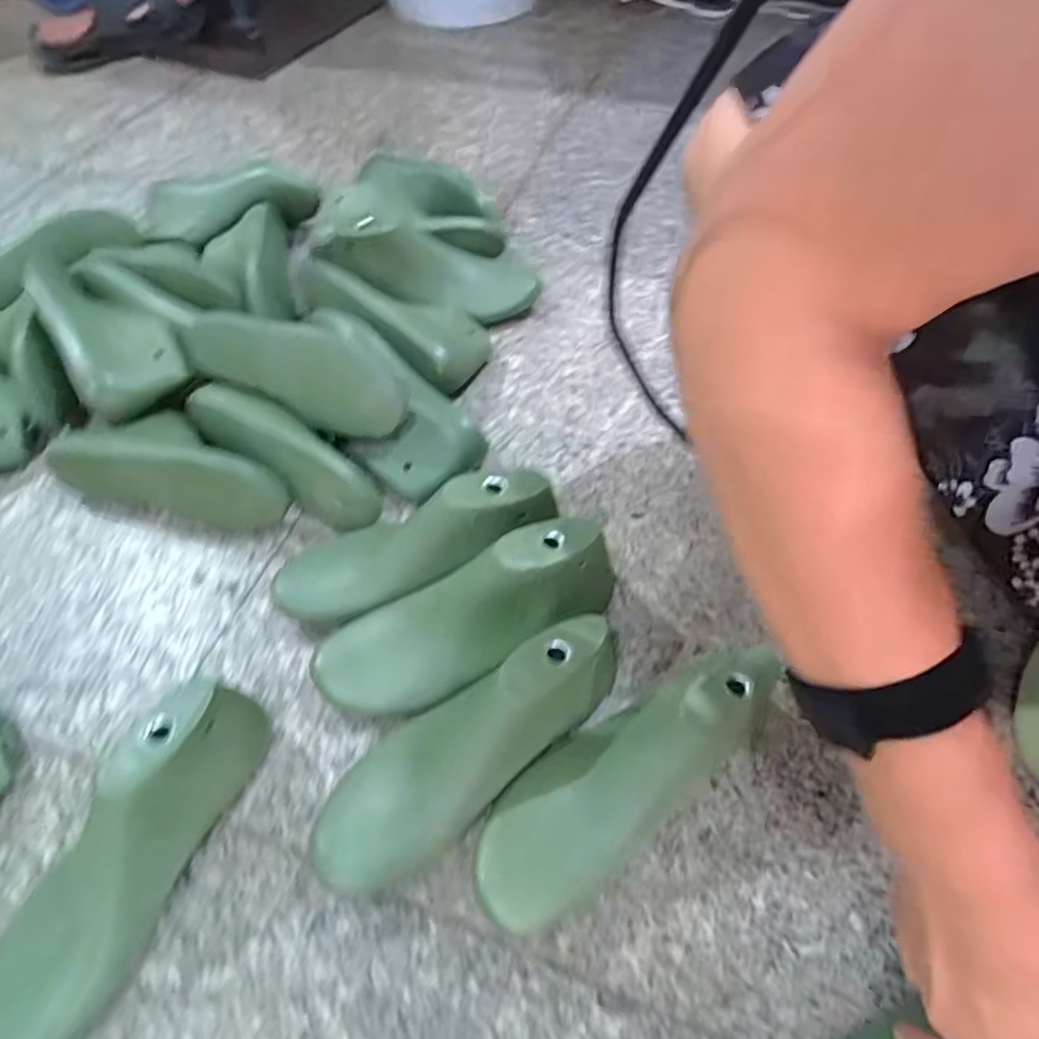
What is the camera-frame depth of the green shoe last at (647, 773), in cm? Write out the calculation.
Opposite edges: (490, 916), (768, 648)
Real size parallel to the image plane ≈ 21.8 cm
Apparent size = √((768 − 490)² + (916 − 648)²) = 386 px
Focal length ≈ 660 px
Depth = focal length × real size ÷ apparent size = 660 × 21.8 ÷ 386 = 37.3 cm
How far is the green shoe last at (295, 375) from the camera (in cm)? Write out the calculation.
Opposite edges: (195, 321), (404, 416)
Real size parallel to the image plane ≈ 18.6 cm
Apparent size = √((404 − 195)² + (416 − 321)²) = 230 px
Depth = focal length × real size ÷ apparent size = 660 × 18.6 ÷ 230 = 53.4 cm
